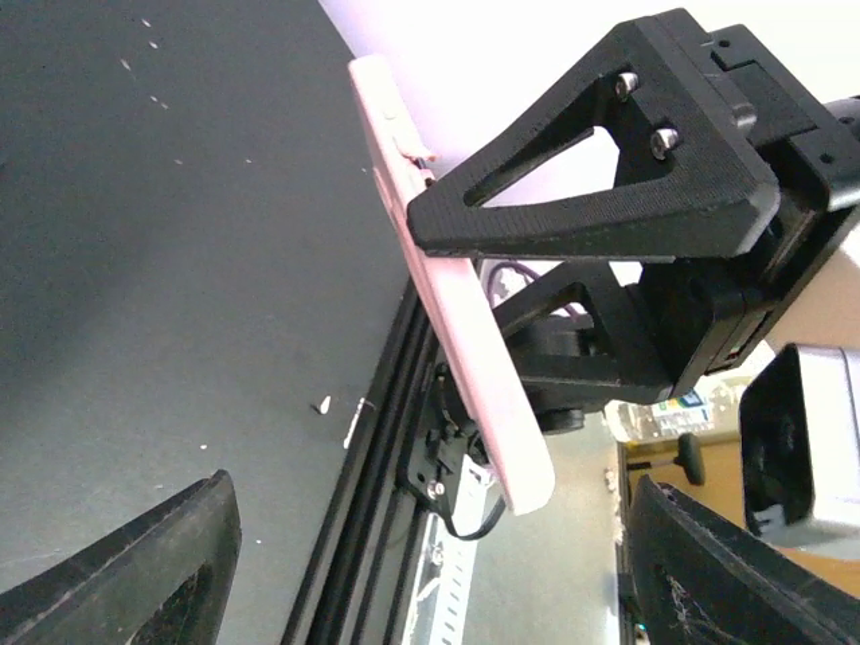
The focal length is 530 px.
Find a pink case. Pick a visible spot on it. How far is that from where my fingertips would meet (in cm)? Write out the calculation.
Where the fingertips would meet: at (435, 508), depth ≈ 9.6 cm
Pink case: at (446, 281), depth ≈ 13.6 cm
Forward = object depth - fingertip depth = 13.6 - 9.6 = 4.0 cm
Right of the fingertips ≈ 0.3 cm
Down from the fingertips ≈ -4.4 cm
Distance = √(forward² + right² + down²) = √(4.0² + 0.3² + (-4.4)²) = 6.0 cm
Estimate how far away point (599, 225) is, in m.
0.117
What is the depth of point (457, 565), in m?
0.431
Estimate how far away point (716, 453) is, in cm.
314.7
